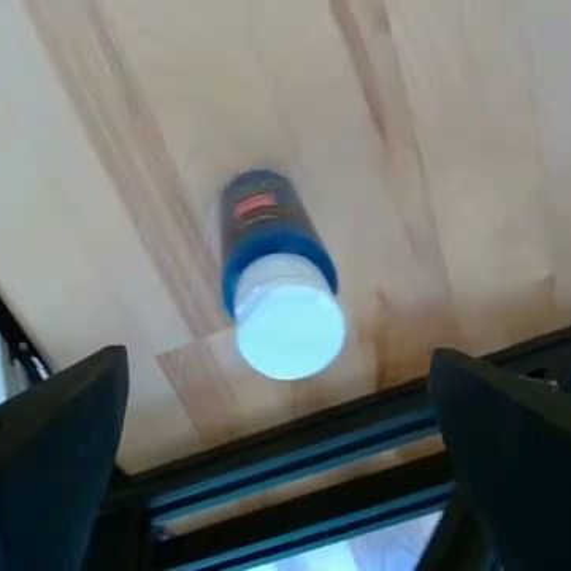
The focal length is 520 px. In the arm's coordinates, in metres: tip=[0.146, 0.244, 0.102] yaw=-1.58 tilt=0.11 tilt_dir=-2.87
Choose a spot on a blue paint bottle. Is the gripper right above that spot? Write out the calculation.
Blue paint bottle: at (279, 276)
Where the gripper would land: (279, 330)
Offset right in the image ≈ 0.000 m
Offset up in the image ≈ 0.010 m
Image right, in the arm's axes = (cos(yaw), sin(yaw)) = (cos(-1.58), sin(-1.58)) = (-0.009, -1.000)
Image up, in the arm's axes = (-sin(yaw), cos(yaw)) = (1.000, -0.009)
Move = offset right · image right + offset up · image up = 0.000 · (-0.009, -1.000) + 0.010 · (1.000, -0.009) = (0.010, 0.000) m
New position = tip + move = (0.146, 0.244) + (0.010, 0.000) = (0.156, 0.244) m
Length of the move = √(0.010² + 0.000²) = 0.010 m
Lined up (within 0.02 m)? 0.010 < 0.02, so yes
